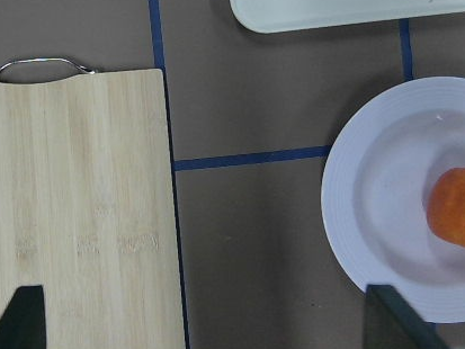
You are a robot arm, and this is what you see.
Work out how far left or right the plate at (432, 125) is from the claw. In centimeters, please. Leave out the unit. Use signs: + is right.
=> 24.1
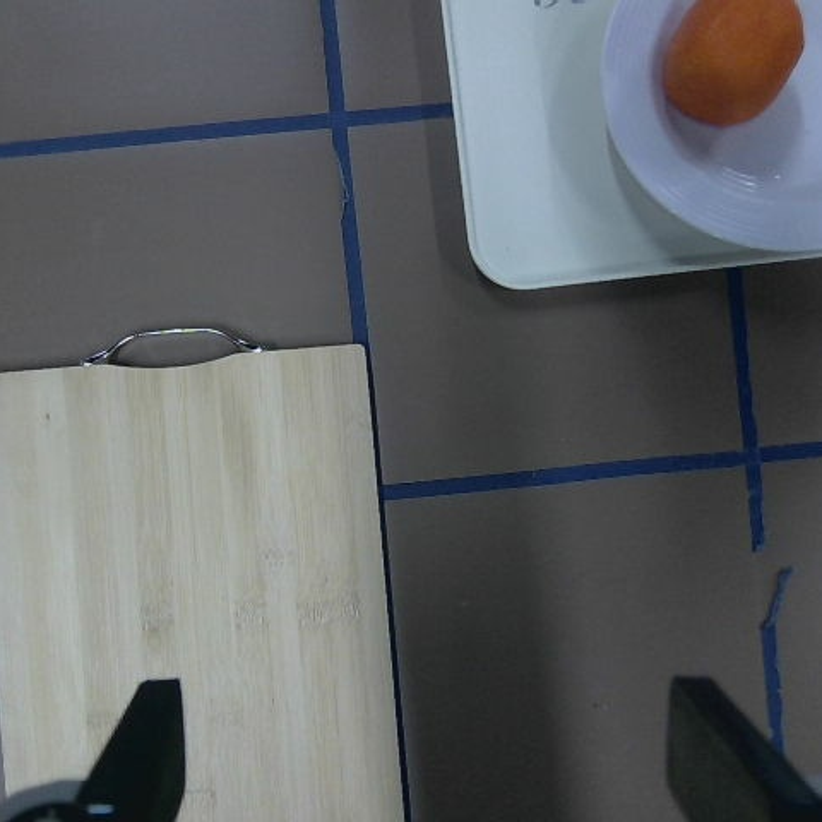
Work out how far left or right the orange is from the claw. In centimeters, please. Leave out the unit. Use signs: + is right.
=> 19.5
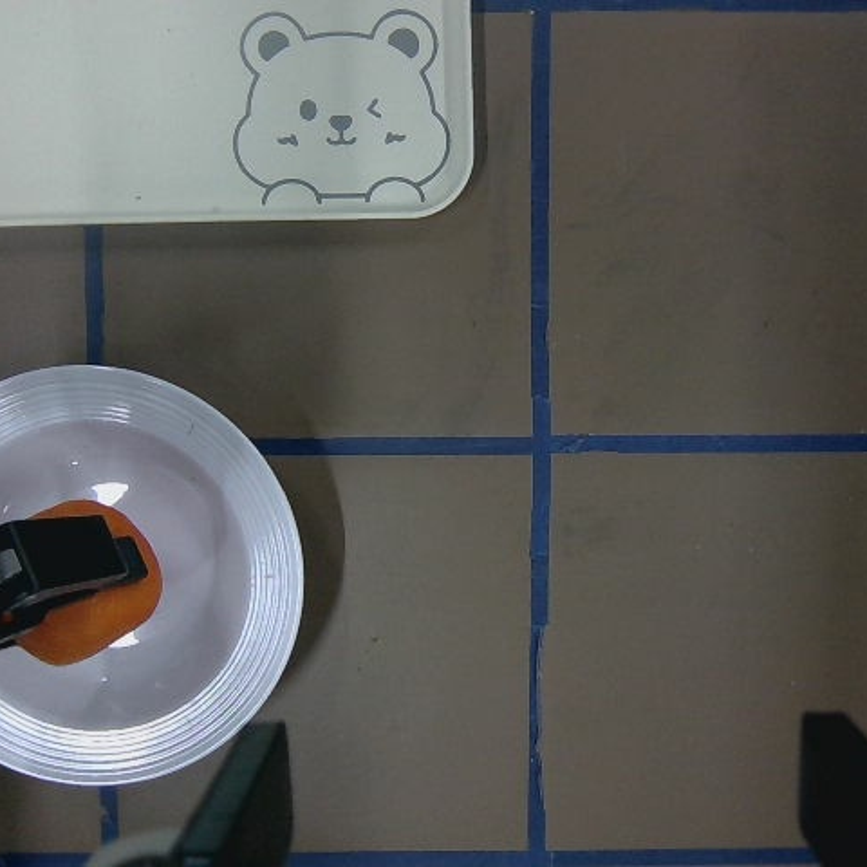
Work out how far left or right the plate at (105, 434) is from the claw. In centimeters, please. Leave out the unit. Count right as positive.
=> -21.0
